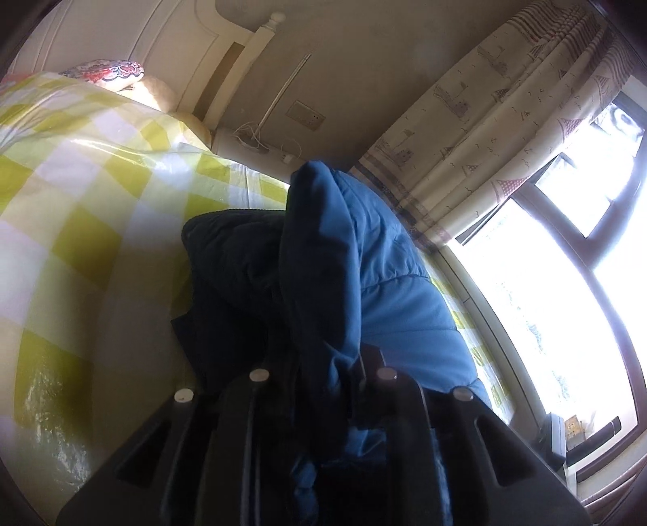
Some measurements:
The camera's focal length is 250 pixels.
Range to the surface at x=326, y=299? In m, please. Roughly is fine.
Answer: roughly 0.09 m
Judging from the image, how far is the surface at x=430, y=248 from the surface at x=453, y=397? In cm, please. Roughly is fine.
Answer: roughly 79 cm
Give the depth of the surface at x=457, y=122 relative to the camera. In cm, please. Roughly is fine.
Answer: roughly 81 cm
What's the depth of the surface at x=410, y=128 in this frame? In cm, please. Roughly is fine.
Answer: roughly 89 cm
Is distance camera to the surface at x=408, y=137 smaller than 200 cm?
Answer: yes
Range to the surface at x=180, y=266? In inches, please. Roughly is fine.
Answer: roughly 8 in
